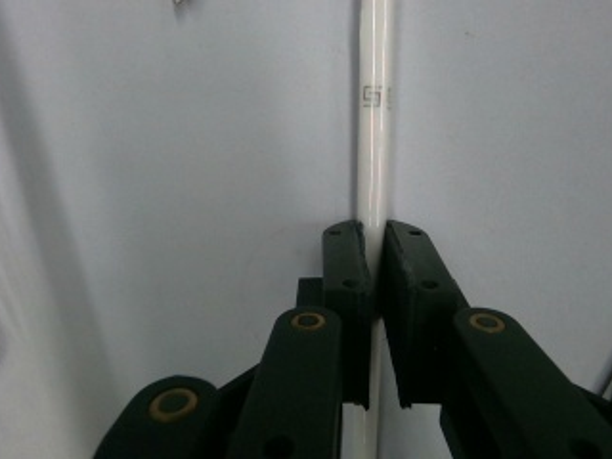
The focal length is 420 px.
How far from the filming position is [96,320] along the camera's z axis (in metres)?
0.12

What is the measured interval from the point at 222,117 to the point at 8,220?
0.07m

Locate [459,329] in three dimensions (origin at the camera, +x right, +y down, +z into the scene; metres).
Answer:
(0.024, 0.016, 0.063)

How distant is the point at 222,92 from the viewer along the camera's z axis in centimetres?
10.8

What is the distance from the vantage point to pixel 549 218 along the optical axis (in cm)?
10.1

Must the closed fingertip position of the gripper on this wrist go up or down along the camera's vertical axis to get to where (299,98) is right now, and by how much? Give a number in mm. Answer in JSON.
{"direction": "up", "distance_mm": 40}

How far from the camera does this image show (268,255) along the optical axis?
11.1cm

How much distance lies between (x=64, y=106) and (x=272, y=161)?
2.28 inches

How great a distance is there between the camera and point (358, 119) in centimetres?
10.4

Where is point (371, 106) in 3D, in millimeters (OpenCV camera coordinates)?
(16, -31, 102)

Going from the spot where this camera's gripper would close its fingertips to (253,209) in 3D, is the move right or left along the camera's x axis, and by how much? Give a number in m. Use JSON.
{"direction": "left", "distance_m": 0.032}

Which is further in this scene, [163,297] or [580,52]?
[163,297]

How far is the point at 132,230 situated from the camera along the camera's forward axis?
0.12 metres

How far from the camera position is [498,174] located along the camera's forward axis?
10.1 centimetres

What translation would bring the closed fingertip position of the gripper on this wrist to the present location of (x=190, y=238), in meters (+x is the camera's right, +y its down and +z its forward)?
(-0.049, -0.004, 0.002)

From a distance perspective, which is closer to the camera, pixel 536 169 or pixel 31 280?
pixel 536 169

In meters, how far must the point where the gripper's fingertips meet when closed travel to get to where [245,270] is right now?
0.03

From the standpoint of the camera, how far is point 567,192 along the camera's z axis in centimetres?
9.9

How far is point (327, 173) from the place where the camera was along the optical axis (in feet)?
0.35

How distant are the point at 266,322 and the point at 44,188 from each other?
2.79 inches

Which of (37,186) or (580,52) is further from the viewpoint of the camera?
(37,186)

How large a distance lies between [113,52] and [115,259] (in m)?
0.06

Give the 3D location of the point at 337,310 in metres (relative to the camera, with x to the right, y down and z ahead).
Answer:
(0.006, 0.014, 0.071)

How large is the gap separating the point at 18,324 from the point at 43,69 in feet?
0.23

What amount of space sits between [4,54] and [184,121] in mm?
52
